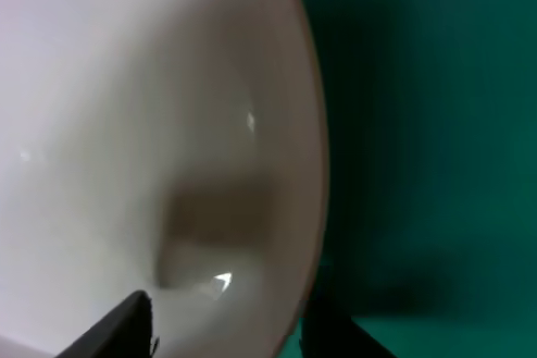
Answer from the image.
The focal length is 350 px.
With respect to the fingers, the bowl at (104, 137) is located on the left.
For the arm to point straight at the bowl at (104, 137), its up/down shift in the gripper's own frame is 4.2 cm up.
Projected onto the approach axis, the distance from the fingertips to the bowl at (104, 137) comes to 1.9 cm.
